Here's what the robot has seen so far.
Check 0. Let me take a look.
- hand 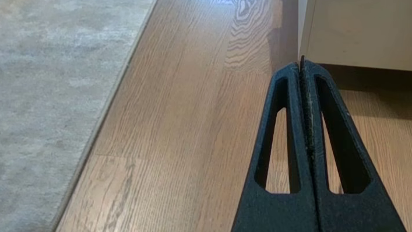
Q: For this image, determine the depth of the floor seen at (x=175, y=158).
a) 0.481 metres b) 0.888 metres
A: b
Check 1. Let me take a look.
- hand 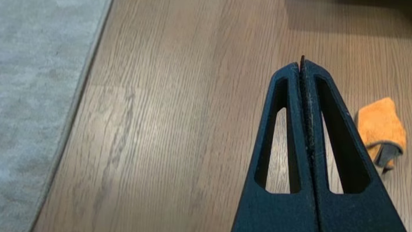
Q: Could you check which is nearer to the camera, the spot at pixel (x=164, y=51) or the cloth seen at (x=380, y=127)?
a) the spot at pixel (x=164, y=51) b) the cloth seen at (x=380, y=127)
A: b
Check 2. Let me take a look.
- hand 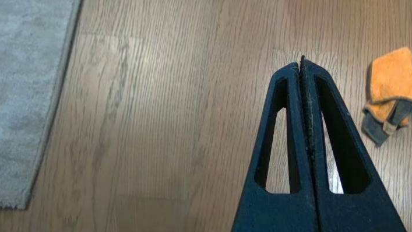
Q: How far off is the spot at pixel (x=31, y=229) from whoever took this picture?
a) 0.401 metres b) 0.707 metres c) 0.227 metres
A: b
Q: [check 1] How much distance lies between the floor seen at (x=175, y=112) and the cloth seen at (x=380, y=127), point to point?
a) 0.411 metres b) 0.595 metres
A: a
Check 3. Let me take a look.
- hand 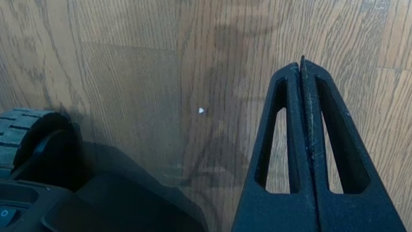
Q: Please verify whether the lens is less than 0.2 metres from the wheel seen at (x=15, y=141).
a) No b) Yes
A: a
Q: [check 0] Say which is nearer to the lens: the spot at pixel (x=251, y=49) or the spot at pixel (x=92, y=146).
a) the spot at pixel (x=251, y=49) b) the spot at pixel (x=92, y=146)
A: b
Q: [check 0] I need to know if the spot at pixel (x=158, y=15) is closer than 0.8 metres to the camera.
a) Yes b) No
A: b
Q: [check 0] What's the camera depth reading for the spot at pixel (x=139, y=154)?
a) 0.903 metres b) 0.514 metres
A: a
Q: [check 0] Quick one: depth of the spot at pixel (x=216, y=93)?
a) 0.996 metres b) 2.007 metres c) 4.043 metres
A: a
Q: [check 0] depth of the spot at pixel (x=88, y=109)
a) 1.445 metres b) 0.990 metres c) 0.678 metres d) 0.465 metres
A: b
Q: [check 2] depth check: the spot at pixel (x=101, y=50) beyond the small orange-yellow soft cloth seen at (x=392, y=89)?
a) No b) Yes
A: b
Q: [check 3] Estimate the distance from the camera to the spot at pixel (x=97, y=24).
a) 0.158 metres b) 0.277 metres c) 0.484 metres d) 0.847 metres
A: c
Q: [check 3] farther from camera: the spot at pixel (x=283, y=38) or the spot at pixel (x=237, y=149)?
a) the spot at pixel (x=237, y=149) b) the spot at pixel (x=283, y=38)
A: a
